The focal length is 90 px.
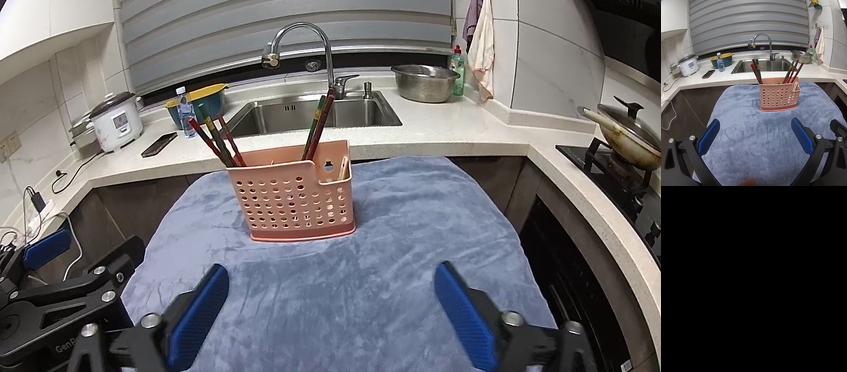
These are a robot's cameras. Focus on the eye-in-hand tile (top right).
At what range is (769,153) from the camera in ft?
0.805

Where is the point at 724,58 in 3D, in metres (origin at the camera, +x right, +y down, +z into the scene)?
(-0.285, -0.338, 0.784)

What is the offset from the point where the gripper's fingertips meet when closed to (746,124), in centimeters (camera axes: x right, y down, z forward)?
(-3.2, 9.9, 22.8)

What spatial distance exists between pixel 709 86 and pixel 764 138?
0.566 metres

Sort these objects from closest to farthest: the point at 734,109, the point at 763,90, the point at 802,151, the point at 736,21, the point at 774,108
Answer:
the point at 802,151 → the point at 763,90 → the point at 774,108 → the point at 734,109 → the point at 736,21

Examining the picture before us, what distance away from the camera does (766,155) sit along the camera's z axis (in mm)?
240

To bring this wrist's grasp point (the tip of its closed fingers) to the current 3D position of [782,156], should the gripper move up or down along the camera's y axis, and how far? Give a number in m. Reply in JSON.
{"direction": "down", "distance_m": 0.178}

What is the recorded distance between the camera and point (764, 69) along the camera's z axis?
3.421 ft

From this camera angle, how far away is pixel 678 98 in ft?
2.104

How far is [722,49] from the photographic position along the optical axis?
3.435ft

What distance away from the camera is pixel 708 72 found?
76.0 cm

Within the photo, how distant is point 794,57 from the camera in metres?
0.867

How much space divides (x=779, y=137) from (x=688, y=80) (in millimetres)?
935

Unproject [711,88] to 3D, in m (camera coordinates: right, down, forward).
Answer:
(-0.344, -0.038, 0.654)

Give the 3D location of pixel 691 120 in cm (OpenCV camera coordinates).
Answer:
(-73.6, 31.8, 80.2)

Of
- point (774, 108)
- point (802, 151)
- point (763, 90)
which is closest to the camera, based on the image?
point (802, 151)

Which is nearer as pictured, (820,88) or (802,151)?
(802,151)

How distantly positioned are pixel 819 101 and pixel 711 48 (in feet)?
4.338

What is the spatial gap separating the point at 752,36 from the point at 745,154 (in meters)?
1.145

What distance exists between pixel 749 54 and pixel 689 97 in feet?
2.822

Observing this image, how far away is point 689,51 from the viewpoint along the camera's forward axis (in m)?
0.964

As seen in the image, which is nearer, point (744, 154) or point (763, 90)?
point (744, 154)

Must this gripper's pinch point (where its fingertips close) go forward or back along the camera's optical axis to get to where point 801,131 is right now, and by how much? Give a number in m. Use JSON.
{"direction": "back", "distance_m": 0.048}

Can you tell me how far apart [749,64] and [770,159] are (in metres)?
0.984

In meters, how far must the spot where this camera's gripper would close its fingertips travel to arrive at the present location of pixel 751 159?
0.212

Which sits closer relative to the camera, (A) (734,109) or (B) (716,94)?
(A) (734,109)

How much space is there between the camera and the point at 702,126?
3.363ft
